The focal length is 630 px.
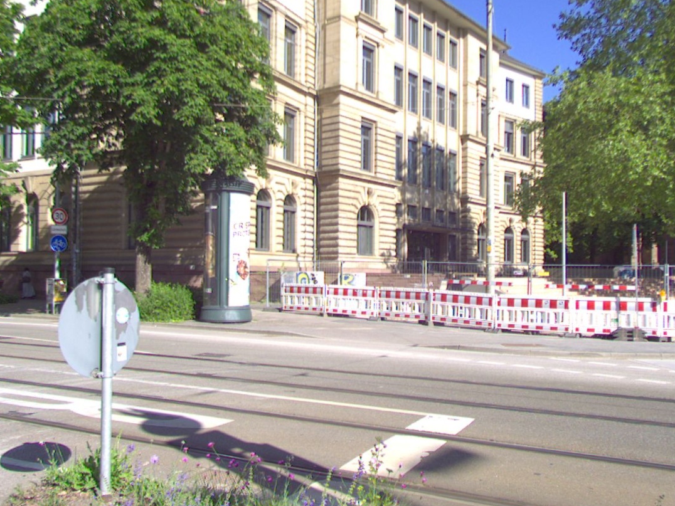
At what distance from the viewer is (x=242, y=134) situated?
19.2m

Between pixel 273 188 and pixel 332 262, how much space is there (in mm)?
5315

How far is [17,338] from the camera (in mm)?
14785

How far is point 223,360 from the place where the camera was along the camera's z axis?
11.1 metres

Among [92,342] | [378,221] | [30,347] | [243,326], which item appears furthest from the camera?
[378,221]

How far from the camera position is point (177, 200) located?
68.0ft

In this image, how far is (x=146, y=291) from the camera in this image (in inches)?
823

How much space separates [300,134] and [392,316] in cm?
1616

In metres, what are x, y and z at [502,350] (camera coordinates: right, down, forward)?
(3.47, 1.98, 13.08)

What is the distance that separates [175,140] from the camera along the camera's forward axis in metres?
18.7

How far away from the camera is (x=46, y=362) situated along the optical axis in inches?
417

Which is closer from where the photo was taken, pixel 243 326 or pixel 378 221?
pixel 243 326

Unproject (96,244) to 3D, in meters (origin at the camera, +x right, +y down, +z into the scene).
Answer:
(-11.42, -0.40, 29.70)

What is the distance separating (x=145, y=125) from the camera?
17298mm

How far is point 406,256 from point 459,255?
23.2 ft

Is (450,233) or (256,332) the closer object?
(256,332)

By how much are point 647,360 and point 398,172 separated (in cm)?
2876

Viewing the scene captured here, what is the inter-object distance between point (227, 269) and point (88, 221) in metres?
13.7

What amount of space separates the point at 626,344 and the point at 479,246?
33.0 metres

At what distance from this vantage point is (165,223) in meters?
20.2

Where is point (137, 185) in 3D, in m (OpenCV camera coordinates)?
(-6.51, -2.14, 20.36)

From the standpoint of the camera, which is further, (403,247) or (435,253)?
(435,253)

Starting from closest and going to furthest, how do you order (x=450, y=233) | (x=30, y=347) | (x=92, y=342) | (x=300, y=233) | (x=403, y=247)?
(x=30, y=347), (x=92, y=342), (x=300, y=233), (x=403, y=247), (x=450, y=233)
